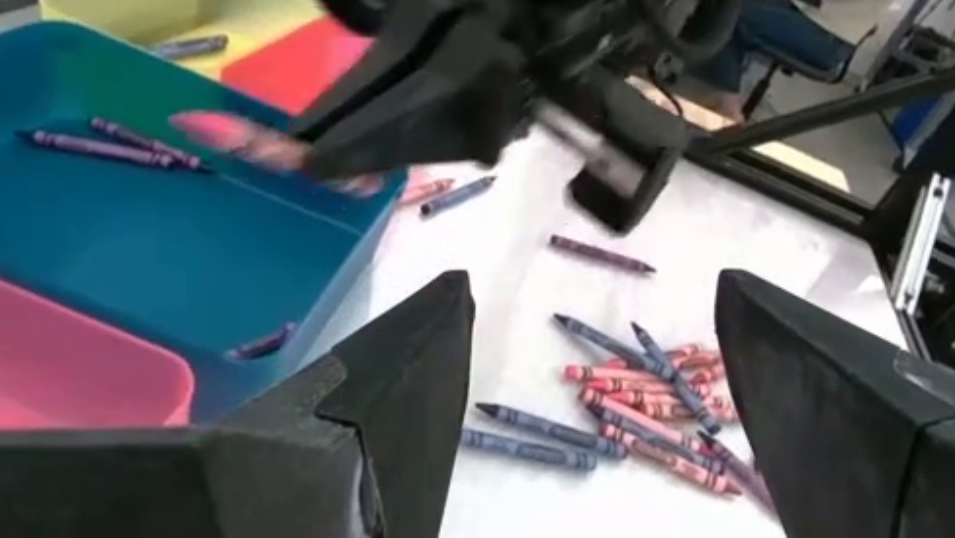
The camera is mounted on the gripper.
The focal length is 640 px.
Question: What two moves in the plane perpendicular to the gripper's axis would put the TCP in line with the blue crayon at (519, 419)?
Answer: 20 millimeters to the left / 197 millimeters down

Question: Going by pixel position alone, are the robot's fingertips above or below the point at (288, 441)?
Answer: above

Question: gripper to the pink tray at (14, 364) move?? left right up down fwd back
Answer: 243 millimeters to the left / 112 millimeters down / 140 millimeters forward

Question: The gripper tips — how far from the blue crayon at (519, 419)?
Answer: 288 millimeters

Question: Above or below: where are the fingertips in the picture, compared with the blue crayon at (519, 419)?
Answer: above

